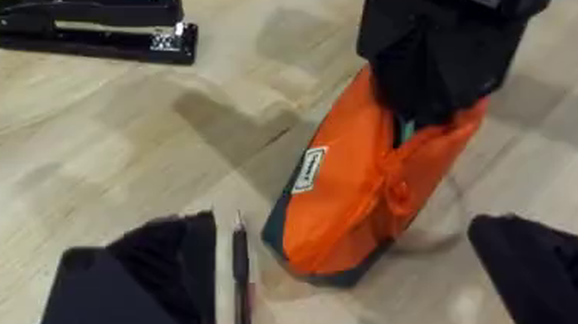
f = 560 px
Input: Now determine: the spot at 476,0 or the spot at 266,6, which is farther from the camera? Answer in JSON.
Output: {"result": "spot at 266,6"}
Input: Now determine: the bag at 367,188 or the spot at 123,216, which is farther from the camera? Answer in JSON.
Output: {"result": "spot at 123,216"}
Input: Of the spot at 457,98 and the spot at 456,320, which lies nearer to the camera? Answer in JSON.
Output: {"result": "spot at 457,98"}
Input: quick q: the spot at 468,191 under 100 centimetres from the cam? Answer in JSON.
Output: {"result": true}
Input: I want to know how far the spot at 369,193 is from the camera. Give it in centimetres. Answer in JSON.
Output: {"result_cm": 34.4}
